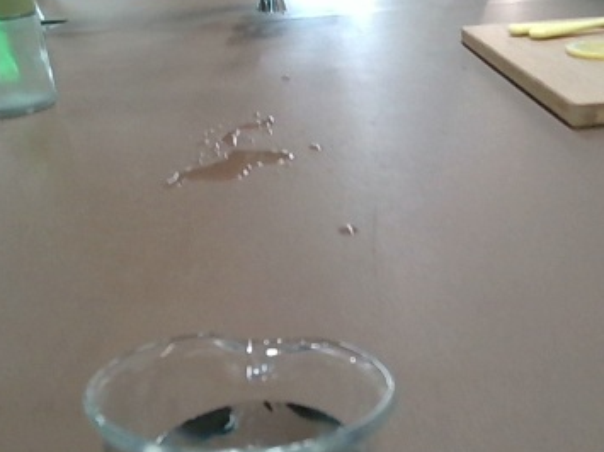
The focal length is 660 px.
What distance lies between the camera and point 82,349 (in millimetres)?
254

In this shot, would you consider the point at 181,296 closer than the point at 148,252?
Yes

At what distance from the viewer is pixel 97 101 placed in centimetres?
60.8

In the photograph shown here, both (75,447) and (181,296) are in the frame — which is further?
(181,296)

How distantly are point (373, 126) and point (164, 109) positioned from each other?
0.195 m

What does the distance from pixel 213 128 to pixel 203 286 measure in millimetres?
237

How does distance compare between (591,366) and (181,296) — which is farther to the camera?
(181,296)

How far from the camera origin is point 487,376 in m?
0.221

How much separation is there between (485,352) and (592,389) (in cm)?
3.7

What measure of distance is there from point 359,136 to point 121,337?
252 mm

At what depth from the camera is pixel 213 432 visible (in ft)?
0.484

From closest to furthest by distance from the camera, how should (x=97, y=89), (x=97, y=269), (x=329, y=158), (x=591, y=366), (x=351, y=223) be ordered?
(x=591, y=366) < (x=97, y=269) < (x=351, y=223) < (x=329, y=158) < (x=97, y=89)

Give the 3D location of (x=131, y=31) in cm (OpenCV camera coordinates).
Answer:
(-25.9, -29.7, 99.5)

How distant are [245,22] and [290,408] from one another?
0.902 metres

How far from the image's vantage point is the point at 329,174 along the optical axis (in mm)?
399

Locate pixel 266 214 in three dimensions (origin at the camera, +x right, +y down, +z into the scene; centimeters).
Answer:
(-1.9, -0.6, 35.4)

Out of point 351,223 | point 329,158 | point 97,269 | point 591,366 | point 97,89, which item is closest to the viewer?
point 591,366

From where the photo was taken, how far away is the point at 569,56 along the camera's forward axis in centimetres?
55.7

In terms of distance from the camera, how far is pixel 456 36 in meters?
0.763

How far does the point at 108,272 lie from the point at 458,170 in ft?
0.679

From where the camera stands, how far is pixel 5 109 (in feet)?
1.909

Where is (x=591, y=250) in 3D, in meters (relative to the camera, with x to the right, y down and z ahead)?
(0.128, 0.011, 0.290)

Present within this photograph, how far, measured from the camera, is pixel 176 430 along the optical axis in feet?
0.498
